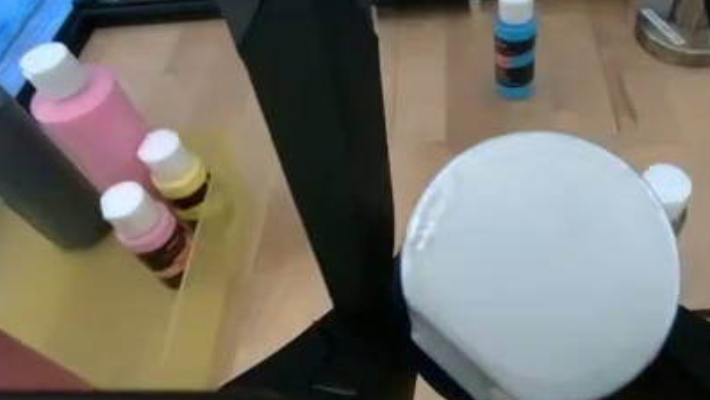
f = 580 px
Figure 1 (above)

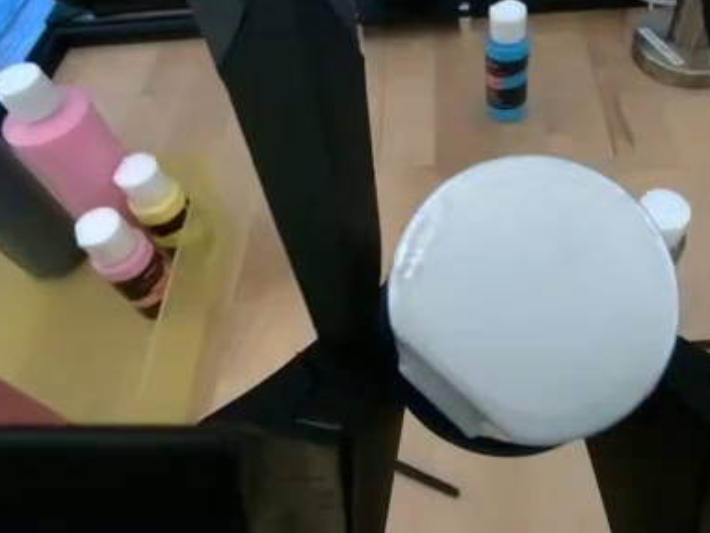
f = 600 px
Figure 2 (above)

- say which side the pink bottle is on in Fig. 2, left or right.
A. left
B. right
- A
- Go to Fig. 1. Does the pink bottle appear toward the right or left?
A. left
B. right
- A
